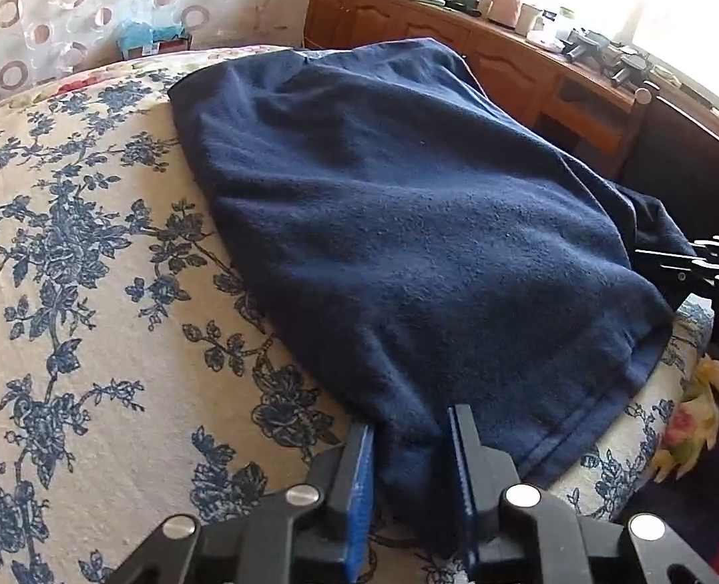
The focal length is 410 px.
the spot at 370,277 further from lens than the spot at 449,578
yes
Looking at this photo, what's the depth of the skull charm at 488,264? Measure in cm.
This image doesn't seem to have a skull charm in it.
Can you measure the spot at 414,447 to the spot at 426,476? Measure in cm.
0.9 cm
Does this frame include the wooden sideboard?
yes
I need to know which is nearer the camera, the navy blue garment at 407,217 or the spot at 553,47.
the navy blue garment at 407,217
